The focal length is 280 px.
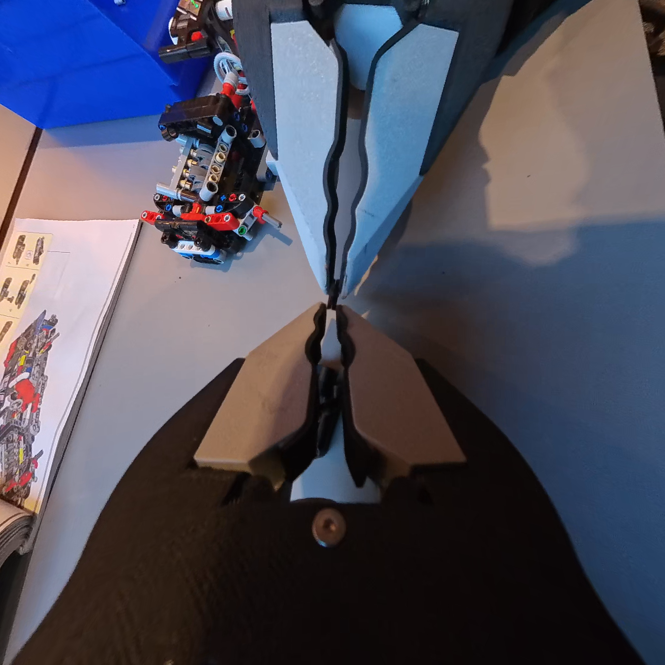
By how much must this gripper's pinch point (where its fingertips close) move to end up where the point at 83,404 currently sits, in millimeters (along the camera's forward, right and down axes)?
(73, -201, 73)

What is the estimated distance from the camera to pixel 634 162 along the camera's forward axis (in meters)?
0.135

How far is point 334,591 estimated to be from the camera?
4.3 centimetres

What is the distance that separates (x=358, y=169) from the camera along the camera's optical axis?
0.187 m

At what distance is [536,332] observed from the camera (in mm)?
133

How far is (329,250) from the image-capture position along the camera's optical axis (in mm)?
130

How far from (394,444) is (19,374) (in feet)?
1.156

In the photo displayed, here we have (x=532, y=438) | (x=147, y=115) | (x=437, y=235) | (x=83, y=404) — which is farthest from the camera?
(x=147, y=115)

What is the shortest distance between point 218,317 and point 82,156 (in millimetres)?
296

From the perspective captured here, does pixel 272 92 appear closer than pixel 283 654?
No

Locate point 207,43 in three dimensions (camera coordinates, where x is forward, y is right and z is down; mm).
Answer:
(160, -72, -166)

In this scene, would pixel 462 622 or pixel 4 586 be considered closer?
pixel 462 622

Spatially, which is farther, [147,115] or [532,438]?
[147,115]

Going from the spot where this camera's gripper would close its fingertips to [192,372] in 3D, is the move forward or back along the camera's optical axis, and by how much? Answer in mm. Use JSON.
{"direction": "forward", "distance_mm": 43}

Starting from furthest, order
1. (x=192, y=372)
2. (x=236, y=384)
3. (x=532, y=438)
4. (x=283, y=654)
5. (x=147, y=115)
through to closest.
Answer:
(x=147, y=115) → (x=192, y=372) → (x=532, y=438) → (x=236, y=384) → (x=283, y=654)

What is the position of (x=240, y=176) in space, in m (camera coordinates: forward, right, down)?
(0.195, -0.065, -0.109)

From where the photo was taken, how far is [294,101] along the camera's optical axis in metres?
0.105

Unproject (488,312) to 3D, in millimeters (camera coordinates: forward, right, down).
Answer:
(142, 79, -10)

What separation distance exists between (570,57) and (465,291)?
147mm

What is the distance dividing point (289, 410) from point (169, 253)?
0.707ft

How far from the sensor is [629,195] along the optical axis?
0.133 meters

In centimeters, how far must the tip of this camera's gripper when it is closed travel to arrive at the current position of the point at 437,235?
7.3

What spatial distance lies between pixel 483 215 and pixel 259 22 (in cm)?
13.0

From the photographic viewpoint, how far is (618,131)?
14.0cm

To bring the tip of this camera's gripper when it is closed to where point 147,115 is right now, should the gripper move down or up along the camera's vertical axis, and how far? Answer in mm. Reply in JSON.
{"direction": "up", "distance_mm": 209}

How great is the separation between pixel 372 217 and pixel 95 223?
0.970 ft

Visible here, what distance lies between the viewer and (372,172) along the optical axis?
111 mm
